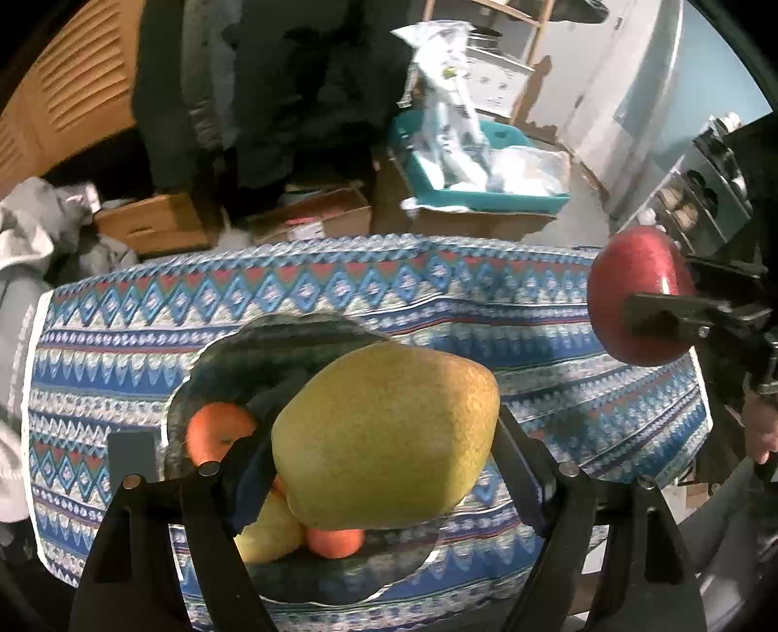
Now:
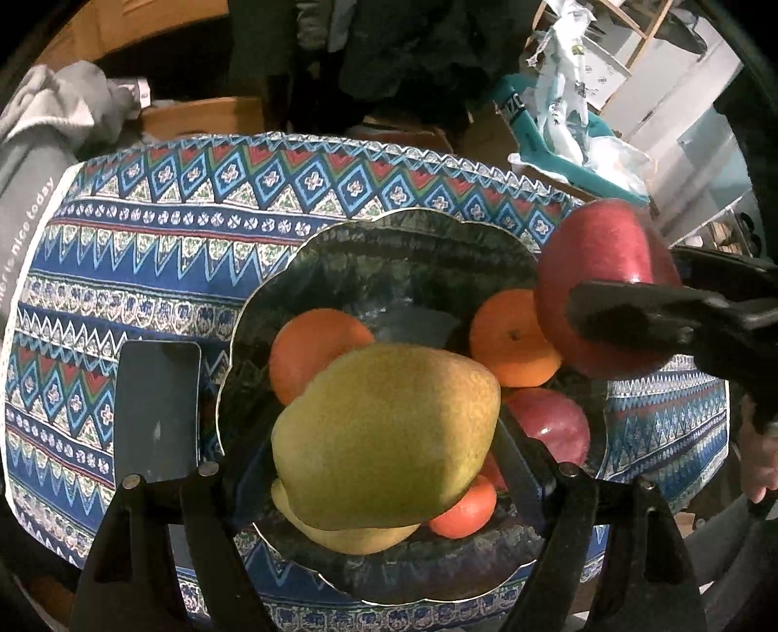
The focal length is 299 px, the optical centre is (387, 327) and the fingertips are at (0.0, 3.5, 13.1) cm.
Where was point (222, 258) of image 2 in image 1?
[159, 368]
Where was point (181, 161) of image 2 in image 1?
[119, 292]
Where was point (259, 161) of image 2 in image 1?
[169, 287]
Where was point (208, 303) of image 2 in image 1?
[157, 401]
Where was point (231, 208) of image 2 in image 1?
[158, 329]
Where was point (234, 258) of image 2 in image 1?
[166, 367]
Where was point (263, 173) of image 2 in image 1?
[174, 297]
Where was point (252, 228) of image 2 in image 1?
[174, 342]
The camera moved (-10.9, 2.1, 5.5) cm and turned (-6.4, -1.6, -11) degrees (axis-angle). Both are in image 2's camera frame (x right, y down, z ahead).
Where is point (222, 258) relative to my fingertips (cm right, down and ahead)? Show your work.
Match in image 1: (159, 368)
Lens distortion: too large to triangulate
Depth ~ 19.5 cm
Right of the camera ~ -12.3 cm
Down from the camera ~ -5.1 cm
Offset = (right, down, depth) - fingertips = (-12.3, -5.1, 19.5) - (0.0, 3.5, 13.1) = (-12.3, -8.6, 6.4) cm
Is that point where the fingertips would close? no
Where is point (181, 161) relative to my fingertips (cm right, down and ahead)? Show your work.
Match in image 1: (119, 292)
Lens distortion: too large to triangulate
Depth ~ 18.6 cm
Right of the camera ~ -18.2 cm
Down from the camera ~ -14.7 cm
Offset = (right, down, depth) - fingertips = (-18.2, -14.7, 18.6) - (0.0, 3.5, 13.1) = (-18.2, -18.2, 5.5) cm
Is that point where the fingertips would close? no
